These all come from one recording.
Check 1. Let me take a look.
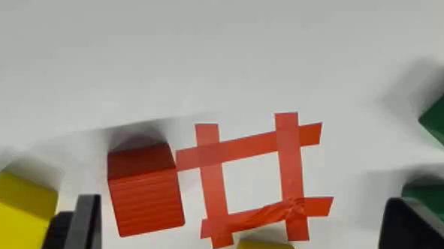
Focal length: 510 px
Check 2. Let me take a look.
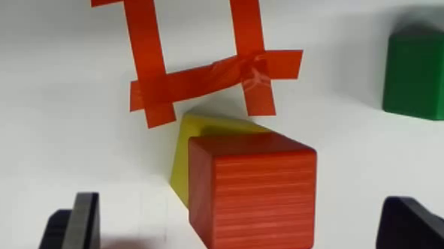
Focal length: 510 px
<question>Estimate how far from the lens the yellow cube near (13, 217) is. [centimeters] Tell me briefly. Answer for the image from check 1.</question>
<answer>34 centimeters from the camera.</answer>
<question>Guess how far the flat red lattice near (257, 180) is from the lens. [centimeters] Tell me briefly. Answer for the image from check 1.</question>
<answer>43 centimeters.</answer>
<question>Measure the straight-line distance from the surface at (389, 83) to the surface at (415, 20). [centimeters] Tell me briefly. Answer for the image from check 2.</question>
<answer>I get 4 centimeters.</answer>
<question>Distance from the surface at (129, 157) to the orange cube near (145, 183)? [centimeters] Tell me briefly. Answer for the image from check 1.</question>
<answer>Roughly 4 centimeters.</answer>
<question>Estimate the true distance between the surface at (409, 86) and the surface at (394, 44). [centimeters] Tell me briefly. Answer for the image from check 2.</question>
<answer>Estimated: 3 centimeters.</answer>
